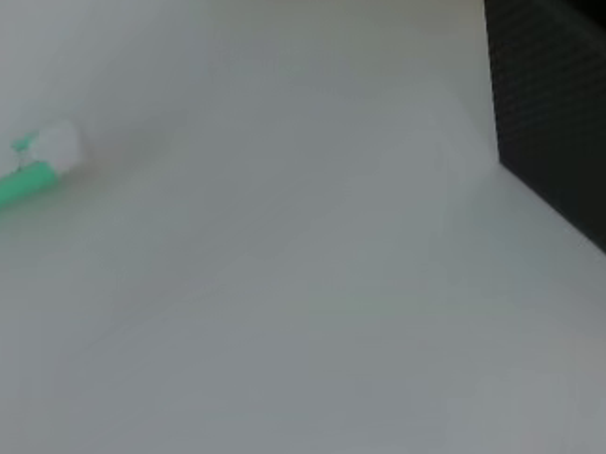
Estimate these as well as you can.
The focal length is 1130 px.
| deeper of point (556,68) and point (412,122) | point (412,122) |
| point (2,380) z distance from camera | 0.341 metres |
| d(point (64,425), point (2,380)) | 0.025 metres |
| depth reading for point (489,193) | 0.332 metres |
| point (197,299) distance from viewpoint | 0.338 metres |
